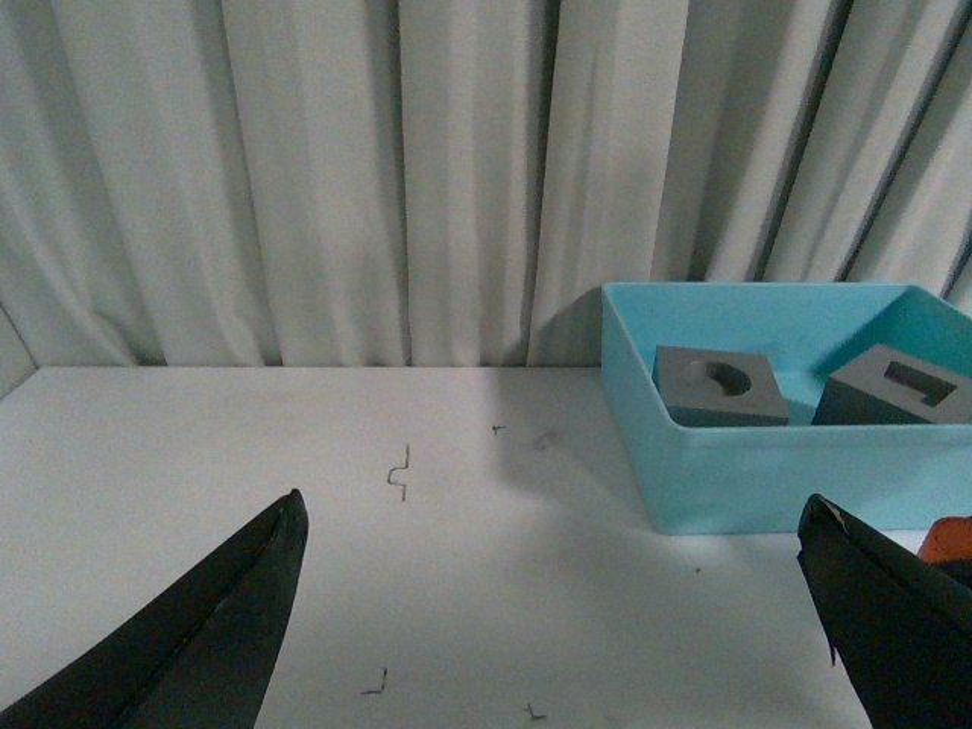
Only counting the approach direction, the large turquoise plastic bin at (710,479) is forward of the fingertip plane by 9 inches.
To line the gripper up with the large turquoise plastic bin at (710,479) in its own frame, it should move 6 inches to the right and 8 inches down.
